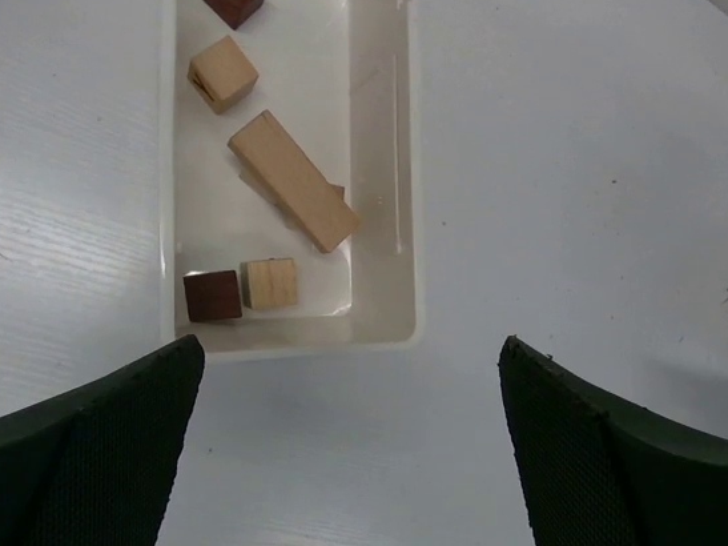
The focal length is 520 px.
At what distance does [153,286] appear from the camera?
0.33 m

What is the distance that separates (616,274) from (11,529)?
506 mm

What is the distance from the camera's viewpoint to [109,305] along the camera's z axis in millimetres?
320

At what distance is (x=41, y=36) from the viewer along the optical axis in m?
0.31

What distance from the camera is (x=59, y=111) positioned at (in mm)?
313

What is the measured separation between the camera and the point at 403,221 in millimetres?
305

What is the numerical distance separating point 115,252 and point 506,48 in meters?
0.35

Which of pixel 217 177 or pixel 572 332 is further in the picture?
pixel 572 332

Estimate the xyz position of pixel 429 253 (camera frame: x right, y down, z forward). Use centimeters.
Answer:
(5.1, -1.5, 40.8)

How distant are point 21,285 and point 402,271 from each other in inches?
8.73

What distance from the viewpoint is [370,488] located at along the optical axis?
38.4 cm

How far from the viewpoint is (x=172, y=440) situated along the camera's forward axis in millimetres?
127

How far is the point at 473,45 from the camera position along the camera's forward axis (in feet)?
1.41

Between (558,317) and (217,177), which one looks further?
(558,317)

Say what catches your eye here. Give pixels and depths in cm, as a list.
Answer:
- small tan cube (270, 282): 32.3 cm
- tan plank (293, 180): 31.4 cm
- white tray (405, 161): 30.6 cm
- maroon cube (213, 296): 32.4 cm

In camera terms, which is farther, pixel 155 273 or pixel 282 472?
pixel 282 472

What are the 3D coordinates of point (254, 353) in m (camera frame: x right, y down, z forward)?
(-0.054, 0.040, 0.258)
